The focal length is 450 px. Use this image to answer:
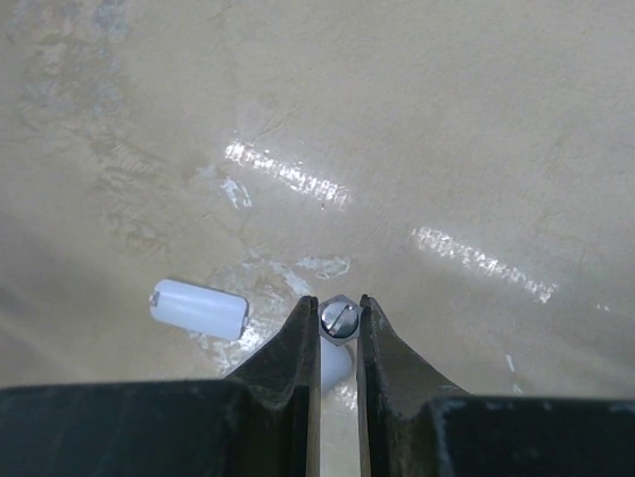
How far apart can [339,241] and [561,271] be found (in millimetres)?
125

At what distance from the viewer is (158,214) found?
30.1cm

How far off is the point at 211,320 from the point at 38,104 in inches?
8.13

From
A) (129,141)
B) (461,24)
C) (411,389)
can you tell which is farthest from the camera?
(129,141)

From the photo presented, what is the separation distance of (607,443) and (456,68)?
10.38 inches

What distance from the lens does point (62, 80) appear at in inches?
13.01

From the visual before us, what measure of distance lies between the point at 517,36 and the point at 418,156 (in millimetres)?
88

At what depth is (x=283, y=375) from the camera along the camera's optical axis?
8.3 centimetres

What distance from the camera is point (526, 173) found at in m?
0.245

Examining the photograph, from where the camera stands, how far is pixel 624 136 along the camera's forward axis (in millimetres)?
233

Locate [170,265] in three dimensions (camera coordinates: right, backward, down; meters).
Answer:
(-0.095, -0.296, 0.018)

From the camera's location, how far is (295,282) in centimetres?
27.4

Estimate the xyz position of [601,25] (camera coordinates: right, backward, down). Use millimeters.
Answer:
(158, -242, -119)

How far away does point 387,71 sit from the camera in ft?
0.888

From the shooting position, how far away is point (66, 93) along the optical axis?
0.328 meters

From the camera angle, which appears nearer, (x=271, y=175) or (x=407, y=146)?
(x=407, y=146)

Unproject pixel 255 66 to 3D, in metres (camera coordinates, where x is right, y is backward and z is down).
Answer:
(-0.039, -0.293, -0.110)

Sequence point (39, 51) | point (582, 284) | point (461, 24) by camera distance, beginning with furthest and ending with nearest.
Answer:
point (39, 51), point (461, 24), point (582, 284)

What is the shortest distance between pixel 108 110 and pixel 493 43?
255 mm

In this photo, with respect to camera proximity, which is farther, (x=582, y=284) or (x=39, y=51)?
(x=39, y=51)

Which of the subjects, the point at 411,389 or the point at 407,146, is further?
the point at 407,146

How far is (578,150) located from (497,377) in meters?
0.133

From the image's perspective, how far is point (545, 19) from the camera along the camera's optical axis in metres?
0.250
